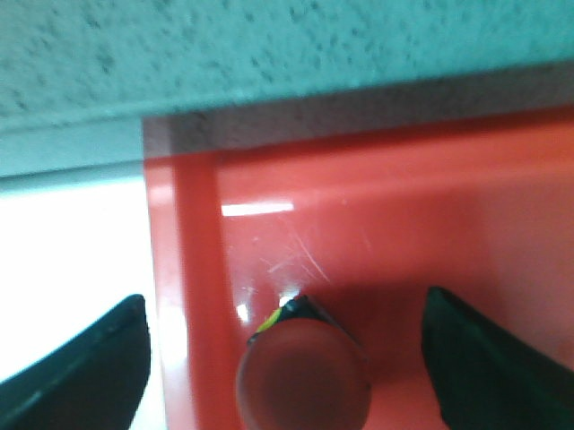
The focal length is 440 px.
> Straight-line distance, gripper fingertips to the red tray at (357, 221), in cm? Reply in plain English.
9.7 cm in a straight line.
